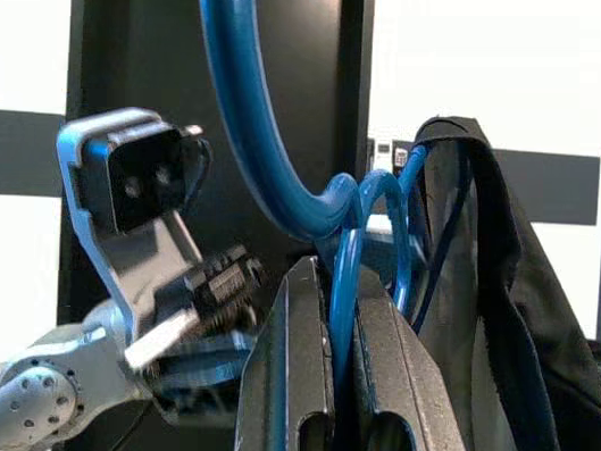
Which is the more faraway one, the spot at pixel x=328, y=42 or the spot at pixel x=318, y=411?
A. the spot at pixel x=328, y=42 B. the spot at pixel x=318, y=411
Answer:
A. the spot at pixel x=328, y=42
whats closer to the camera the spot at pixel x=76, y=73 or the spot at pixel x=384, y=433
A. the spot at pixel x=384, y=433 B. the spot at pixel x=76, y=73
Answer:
A. the spot at pixel x=384, y=433
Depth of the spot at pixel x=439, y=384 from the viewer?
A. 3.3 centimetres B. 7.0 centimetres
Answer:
B. 7.0 centimetres
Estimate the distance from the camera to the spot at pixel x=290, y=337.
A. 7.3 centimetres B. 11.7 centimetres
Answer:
A. 7.3 centimetres
